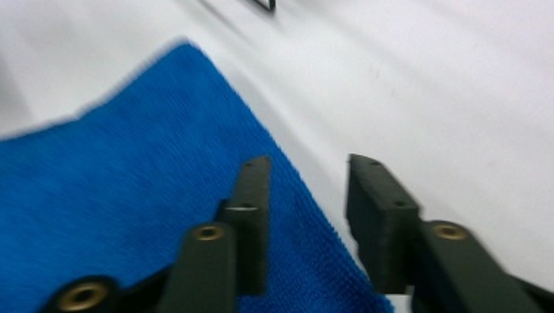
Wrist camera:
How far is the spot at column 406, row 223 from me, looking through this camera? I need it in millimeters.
About 71 mm.

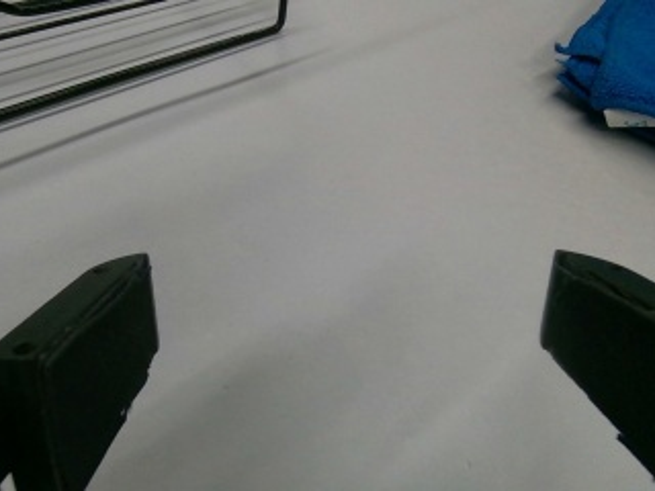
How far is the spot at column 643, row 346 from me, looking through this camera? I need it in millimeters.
About 72 mm.

